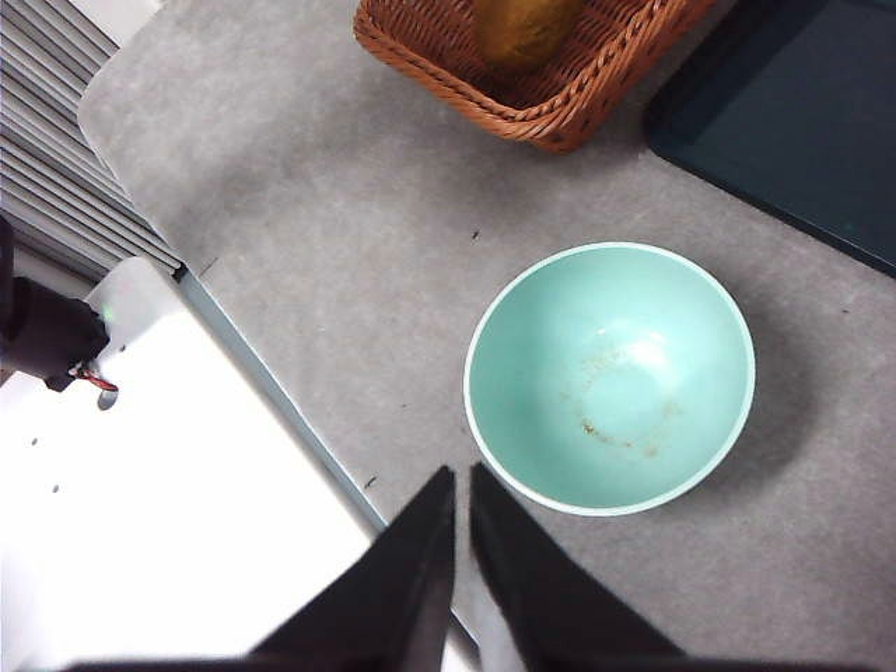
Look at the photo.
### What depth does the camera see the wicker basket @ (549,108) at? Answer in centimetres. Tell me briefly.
About 31.7 centimetres.

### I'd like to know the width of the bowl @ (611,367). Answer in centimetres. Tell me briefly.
Just about 11.3 centimetres.

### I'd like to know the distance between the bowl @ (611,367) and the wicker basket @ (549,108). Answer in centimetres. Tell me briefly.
My estimate is 13.4 centimetres.

